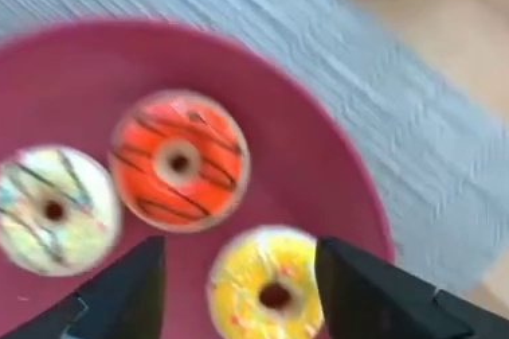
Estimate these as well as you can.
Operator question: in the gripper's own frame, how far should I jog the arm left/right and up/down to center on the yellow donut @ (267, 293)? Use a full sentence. Aligning the claw with the yellow donut @ (267, 293) in the gripper's own frame takes 1.1 cm right and 3.8 cm down.
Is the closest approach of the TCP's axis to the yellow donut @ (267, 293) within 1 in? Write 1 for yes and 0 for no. 0
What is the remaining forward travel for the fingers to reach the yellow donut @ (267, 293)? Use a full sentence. The along-axis distance from the fingertips to the yellow donut @ (267, 293) works out to 4.3 cm.
